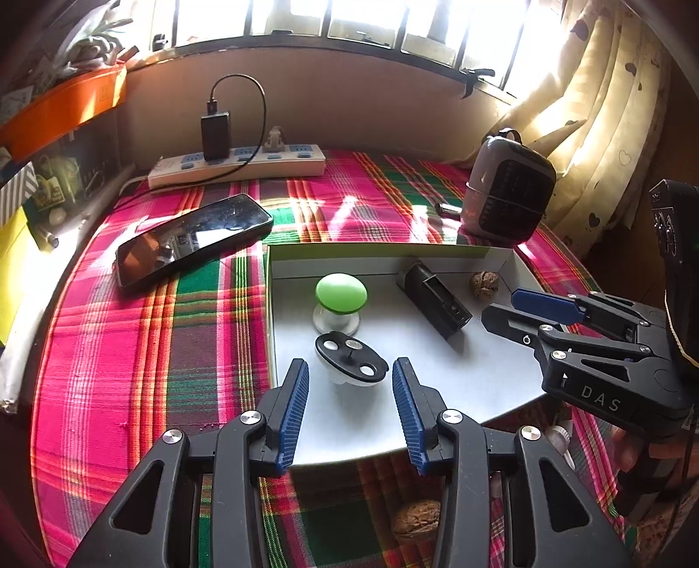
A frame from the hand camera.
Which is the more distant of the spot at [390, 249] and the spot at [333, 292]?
the spot at [390, 249]
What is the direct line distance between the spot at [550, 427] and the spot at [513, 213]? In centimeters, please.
24.6 centimetres
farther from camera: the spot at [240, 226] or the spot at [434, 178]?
the spot at [434, 178]
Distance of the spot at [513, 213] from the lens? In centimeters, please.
27.4 centimetres
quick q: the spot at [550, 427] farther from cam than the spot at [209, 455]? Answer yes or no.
yes
